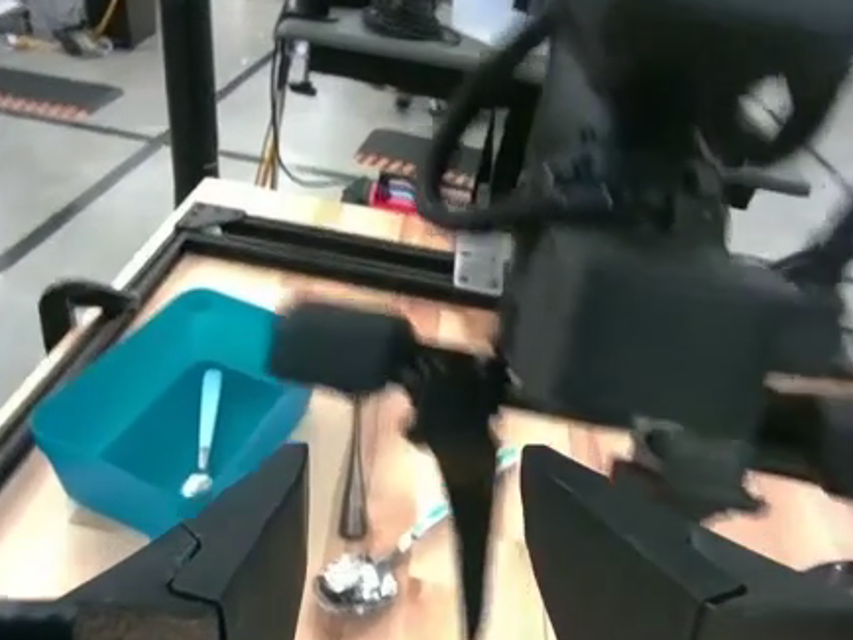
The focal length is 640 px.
My hand camera: how far up or down to the silver spoon at (x=356, y=582) from my aim? A rough figure will do.
8in down.
What is the current distance between the fingertips and the blue bin at (x=114, y=421)? A rough figure will do.
15in.
Please tell me the depth of the silver spoon at (x=356, y=582) as seen from the camera. A rough figure will do.
15in.
Do I correct left or right to get aligned with the silver spoon at (x=356, y=582)?
Left.
Is the light blue handle at (x=211, y=381) sitting left or right of the fingertips?
Left.
How much further along its pointing direction must the tool tip go to reach the level of the light blue handle at (x=211, y=381)? A rough figure will do.
15in.
